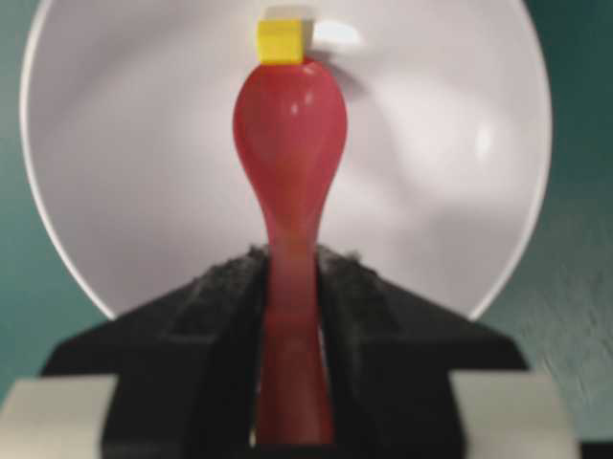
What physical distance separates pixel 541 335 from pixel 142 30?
19.9cm

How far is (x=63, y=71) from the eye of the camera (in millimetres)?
201

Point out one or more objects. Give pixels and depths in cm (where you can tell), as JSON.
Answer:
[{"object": "spoon", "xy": [290, 142]}, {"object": "yellow hexagonal prism block", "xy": [279, 41]}, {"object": "bowl", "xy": [125, 191], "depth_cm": 22.6}]

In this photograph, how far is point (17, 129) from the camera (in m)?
0.268

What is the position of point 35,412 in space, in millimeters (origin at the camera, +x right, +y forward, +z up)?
(-31, 72, -20)

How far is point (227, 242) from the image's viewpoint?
0.243 metres

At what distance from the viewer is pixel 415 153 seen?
22.9 centimetres

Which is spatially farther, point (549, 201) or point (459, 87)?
point (549, 201)

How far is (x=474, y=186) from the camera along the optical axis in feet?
0.679

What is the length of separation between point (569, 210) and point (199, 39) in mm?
158

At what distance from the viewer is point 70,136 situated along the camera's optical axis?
8.20 inches

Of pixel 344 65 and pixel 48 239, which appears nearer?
pixel 344 65

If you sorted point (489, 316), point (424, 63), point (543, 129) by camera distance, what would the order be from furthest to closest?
point (489, 316)
point (424, 63)
point (543, 129)

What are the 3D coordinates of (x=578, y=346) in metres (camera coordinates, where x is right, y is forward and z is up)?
(0.116, 0.261, -0.046)

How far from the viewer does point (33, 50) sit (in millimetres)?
190

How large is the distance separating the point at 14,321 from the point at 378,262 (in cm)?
18.0

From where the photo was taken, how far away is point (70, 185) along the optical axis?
20.8 centimetres
